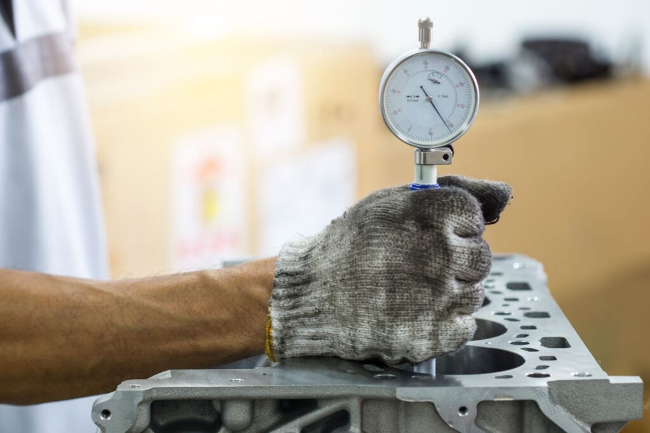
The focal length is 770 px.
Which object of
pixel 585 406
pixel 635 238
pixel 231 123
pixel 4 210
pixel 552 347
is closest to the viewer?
pixel 585 406

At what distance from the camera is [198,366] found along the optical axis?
103cm

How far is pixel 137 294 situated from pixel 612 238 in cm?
340

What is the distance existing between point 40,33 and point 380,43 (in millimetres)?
2251

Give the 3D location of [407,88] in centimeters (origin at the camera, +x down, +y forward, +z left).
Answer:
(-17, 99, -11)

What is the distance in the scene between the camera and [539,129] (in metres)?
3.79

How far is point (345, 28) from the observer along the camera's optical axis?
3.34 meters

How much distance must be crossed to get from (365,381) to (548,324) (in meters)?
0.31

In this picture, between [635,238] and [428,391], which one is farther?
[635,238]

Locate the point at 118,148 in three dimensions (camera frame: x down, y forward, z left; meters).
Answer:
(-0.21, 2.40, 0.65)

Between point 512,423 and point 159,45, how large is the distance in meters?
1.99

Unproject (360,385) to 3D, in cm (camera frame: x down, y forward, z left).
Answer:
(18, 83, -4)

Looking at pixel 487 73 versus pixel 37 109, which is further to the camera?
pixel 487 73

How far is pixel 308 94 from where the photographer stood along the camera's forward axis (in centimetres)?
322

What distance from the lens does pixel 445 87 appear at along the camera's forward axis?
0.98 metres

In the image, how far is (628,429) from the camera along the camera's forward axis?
2.15 metres

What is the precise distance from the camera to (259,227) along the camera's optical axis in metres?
3.04

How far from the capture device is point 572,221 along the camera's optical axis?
3.84m

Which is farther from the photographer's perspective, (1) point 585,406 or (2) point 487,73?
(2) point 487,73

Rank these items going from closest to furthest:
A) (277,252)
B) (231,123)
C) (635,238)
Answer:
1. (277,252)
2. (231,123)
3. (635,238)

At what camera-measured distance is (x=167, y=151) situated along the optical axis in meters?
2.58

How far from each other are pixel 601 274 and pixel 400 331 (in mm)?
3298

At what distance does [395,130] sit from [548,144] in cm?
298
